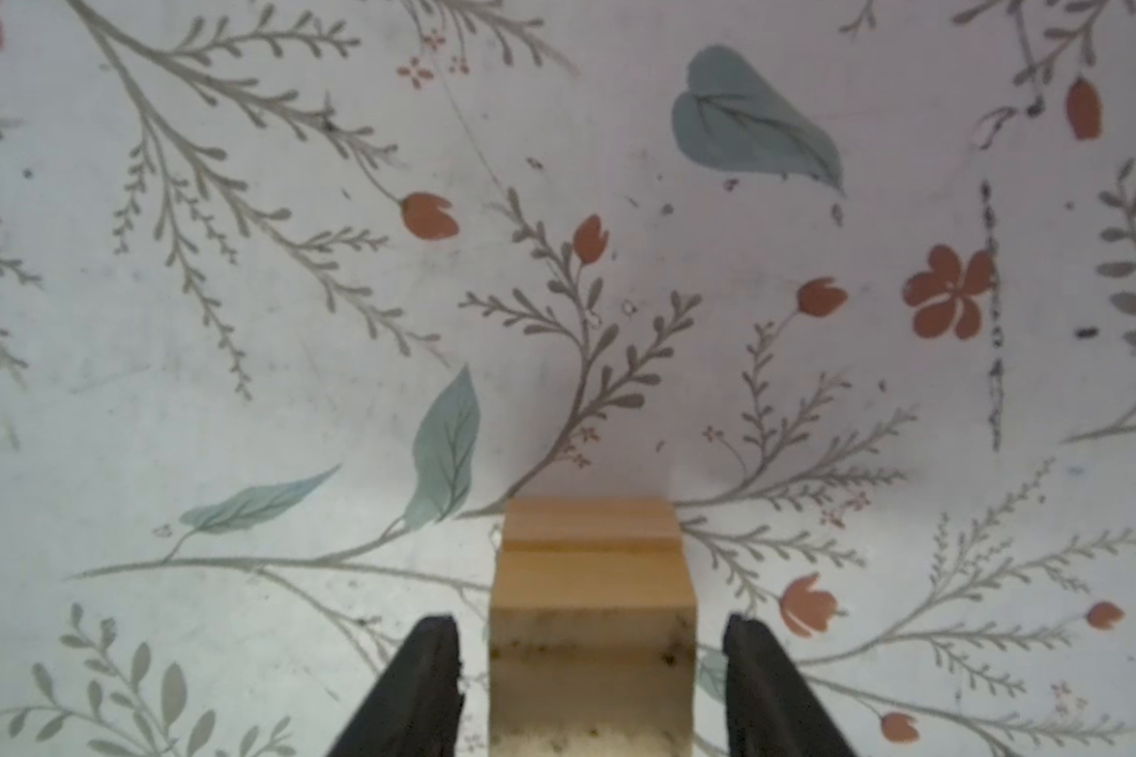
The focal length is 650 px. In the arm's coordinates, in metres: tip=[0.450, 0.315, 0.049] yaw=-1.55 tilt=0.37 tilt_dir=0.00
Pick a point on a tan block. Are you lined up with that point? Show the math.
Tan block: at (590, 728)
Where the gripper would land: (586, 659)
Offset right in the picture ≈ 0.001 m
Offset up in the picture ≈ -0.008 m
Picture right, in the arm's axes = (cos(yaw), sin(yaw)) = (cos(-1.55), sin(-1.55)) = (0.021, -1.000)
Picture up, in the arm's axes = (-sin(yaw), cos(yaw)) = (1.000, 0.021)
Move = offset right × picture right + offset up × picture up = 0.001 × (0.021, -1.000) + (-0.008) × (1.000, 0.021) = (-0.008, -0.001) m
New position = tip + move = (0.450, 0.315) + (-0.008, -0.001) = (0.442, 0.314) m
Length of the move = √((-0.008)² + (-0.001)²) = 0.008 m
Lined up (within 0.02 m)? 0.008 < 0.02, so yes
